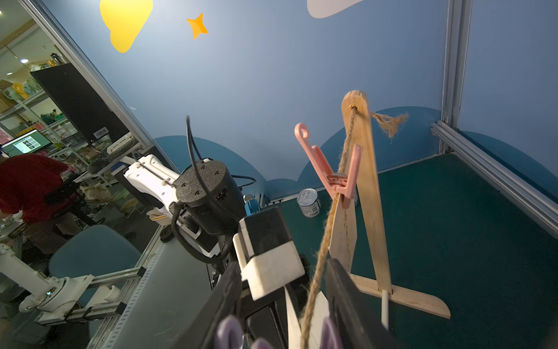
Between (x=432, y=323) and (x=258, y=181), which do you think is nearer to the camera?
(x=432, y=323)

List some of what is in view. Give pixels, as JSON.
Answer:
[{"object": "twine", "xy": [320, 265]}]

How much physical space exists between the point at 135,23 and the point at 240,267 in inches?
27.63

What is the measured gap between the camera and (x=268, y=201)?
867 millimetres

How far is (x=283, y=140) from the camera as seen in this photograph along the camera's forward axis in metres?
0.72

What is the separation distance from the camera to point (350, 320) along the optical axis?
0.213ft

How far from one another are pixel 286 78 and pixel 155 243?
926 mm

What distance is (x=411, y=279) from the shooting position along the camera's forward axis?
0.46 metres

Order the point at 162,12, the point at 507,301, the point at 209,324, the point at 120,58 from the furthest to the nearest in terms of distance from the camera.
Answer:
the point at 120,58, the point at 162,12, the point at 507,301, the point at 209,324

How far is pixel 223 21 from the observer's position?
1.752ft

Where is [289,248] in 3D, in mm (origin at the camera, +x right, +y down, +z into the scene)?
(7, 52, 127)

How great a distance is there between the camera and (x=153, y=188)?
34.6 centimetres

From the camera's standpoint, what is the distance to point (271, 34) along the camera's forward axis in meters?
0.55

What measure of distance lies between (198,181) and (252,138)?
52.6cm

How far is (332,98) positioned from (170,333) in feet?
2.74

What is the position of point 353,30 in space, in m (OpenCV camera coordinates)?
(0.202, -0.335, 0.533)

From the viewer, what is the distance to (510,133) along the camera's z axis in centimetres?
46.8

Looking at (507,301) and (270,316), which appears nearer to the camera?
(270,316)
